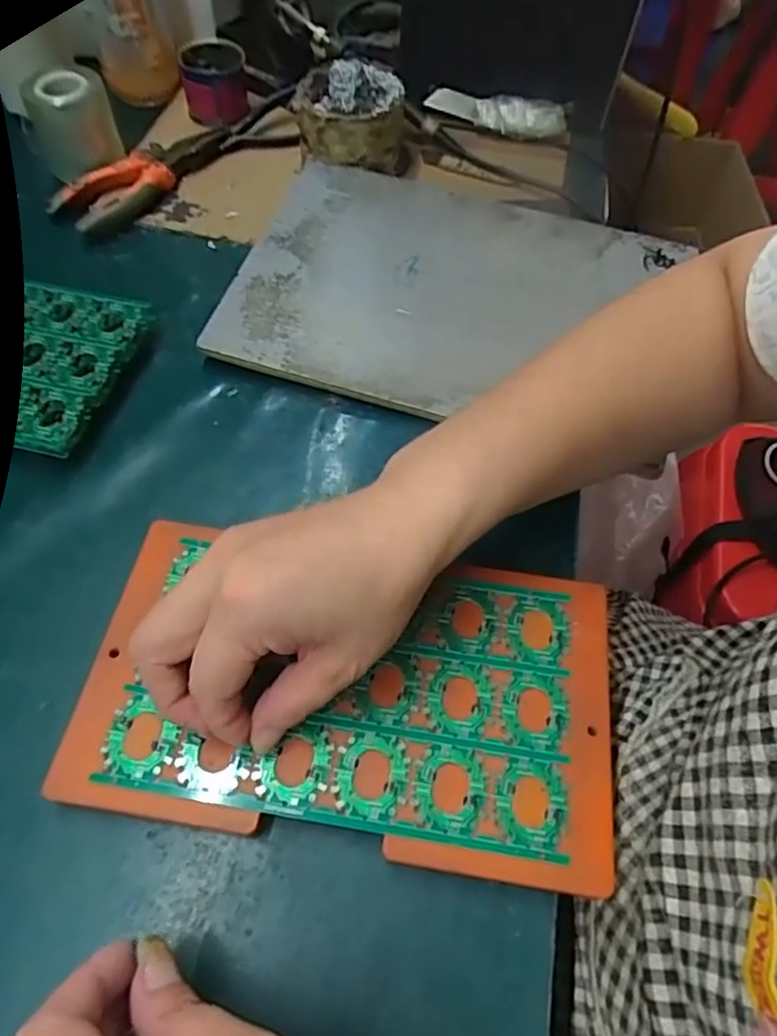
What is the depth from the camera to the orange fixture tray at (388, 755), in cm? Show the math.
Edge pixels: (89, 669), (611, 763)
Actual size parallel to the image plane ≈ 24.8 cm
Size in the image = √((611 - 89)² + (763 - 669)²) = 530 px
Focal length ≈ 640 px
Depth = focal length · actual size / size in the image = 640 · 24.8 / 530 = 29.9 cm
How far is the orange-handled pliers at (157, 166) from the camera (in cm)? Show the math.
Edge pixels: (48, 210), (292, 96)
Actual size parallel to the image plane ≈ 21.7 cm
Size in the image = √((292 - 48)² + (210 - 96)²) = 269 px
Depth = focal length · actual size / size in the image = 640 · 21.7 / 269 = 51.6 cm
